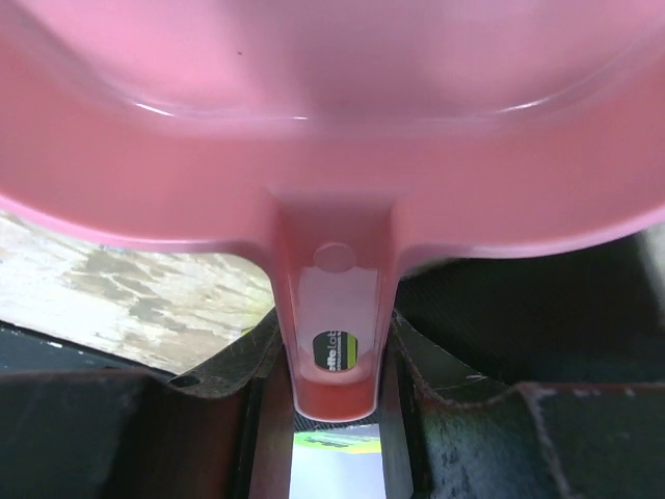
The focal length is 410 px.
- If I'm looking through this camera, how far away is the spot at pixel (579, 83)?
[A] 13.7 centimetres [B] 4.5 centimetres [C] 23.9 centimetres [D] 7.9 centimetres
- D
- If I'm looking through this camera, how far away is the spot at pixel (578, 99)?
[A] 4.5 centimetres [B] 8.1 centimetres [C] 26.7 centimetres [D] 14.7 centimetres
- B
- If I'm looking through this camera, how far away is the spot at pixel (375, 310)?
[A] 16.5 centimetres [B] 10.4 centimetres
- B
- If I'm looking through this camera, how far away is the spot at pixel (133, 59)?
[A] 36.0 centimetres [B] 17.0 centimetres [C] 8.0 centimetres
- C
